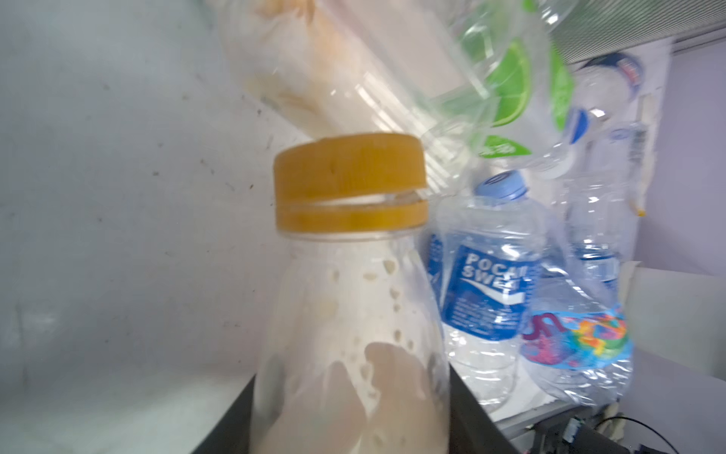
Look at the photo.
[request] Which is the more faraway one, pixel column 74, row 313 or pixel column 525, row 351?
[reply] pixel column 525, row 351
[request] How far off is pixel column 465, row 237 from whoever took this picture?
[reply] about 0.148 m
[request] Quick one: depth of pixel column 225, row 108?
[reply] about 0.109 m
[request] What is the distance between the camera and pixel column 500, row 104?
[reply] about 0.128 m
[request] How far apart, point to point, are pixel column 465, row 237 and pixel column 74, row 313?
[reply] about 0.175 m
